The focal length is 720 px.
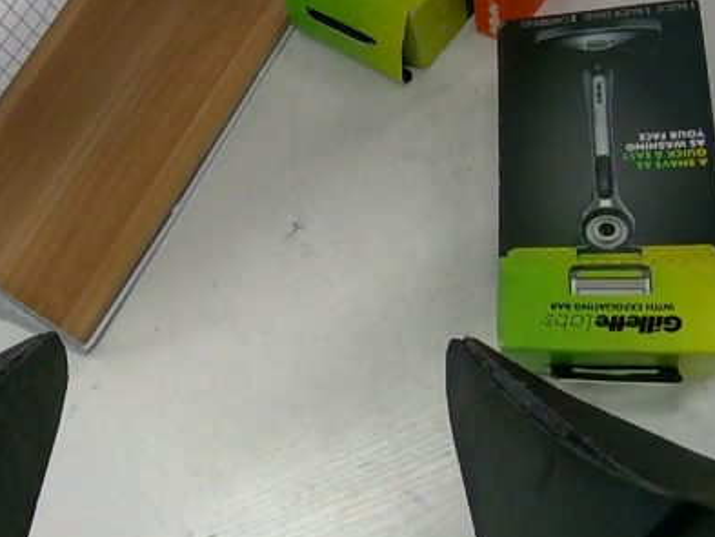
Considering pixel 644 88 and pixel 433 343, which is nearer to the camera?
pixel 644 88

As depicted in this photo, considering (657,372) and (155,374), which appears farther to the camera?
(155,374)

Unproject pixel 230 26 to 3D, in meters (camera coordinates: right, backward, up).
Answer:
(-0.089, -0.490, 0.168)

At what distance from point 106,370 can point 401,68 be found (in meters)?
0.26

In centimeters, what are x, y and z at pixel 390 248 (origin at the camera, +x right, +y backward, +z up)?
(1.8, -41.9, 1.2)

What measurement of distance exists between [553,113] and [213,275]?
0.708 ft

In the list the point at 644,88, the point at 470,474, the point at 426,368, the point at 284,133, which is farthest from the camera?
the point at 284,133

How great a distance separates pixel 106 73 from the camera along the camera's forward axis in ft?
1.65

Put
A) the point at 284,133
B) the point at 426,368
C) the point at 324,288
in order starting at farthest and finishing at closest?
the point at 284,133 → the point at 324,288 → the point at 426,368

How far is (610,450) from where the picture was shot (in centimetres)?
9.0

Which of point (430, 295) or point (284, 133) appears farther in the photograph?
point (284, 133)

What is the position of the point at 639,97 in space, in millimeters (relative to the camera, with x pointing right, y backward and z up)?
(135, -358, 82)

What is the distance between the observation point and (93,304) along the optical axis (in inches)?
17.18

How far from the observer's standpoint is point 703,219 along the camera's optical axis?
33.1 cm

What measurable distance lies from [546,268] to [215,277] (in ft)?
0.66

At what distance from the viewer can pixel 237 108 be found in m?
0.47

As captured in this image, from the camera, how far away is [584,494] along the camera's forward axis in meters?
0.09

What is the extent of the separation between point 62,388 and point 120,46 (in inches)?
16.72

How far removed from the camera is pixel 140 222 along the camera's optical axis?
0.45 m

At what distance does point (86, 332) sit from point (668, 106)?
0.34m

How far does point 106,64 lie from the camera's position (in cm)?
50.5

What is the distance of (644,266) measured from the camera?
1.083 ft

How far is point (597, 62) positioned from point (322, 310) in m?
0.19
